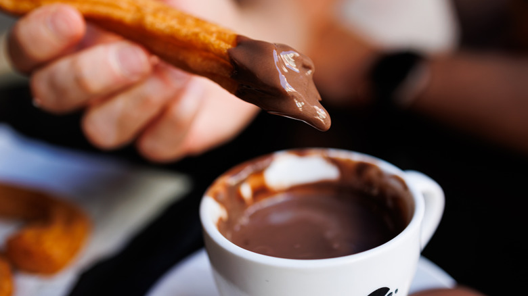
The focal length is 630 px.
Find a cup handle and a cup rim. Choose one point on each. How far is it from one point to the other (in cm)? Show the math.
Cup handle: pixel (430, 203), depth ≈ 25.3 cm
Cup rim: pixel (311, 263), depth ≈ 21.1 cm
Difference in the image plane ≈ 5.3 cm
Depth difference = 25.3 - 21.1 = 4.2 cm
Distance = √(difference in the image plane² + depth difference²) = √(5.3² + 4.2²) = 6.8 cm
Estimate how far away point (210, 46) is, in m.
0.233
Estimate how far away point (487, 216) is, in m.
0.353
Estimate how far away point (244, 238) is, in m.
0.255
